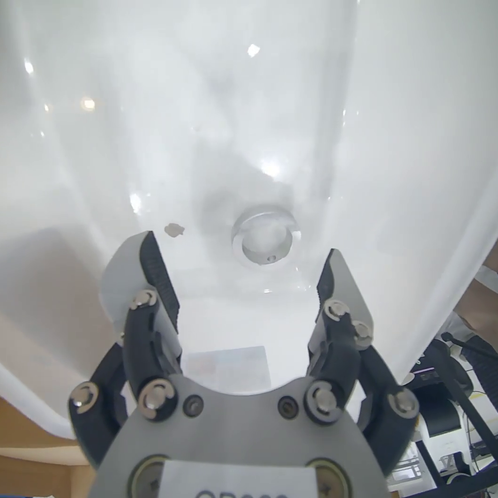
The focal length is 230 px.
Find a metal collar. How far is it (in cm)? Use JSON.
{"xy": [263, 237], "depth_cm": 17.9}
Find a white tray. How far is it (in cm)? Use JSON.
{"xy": [72, 141], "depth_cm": 13.0}
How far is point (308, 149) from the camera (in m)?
0.144
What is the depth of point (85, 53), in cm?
10.8
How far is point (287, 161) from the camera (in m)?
0.147
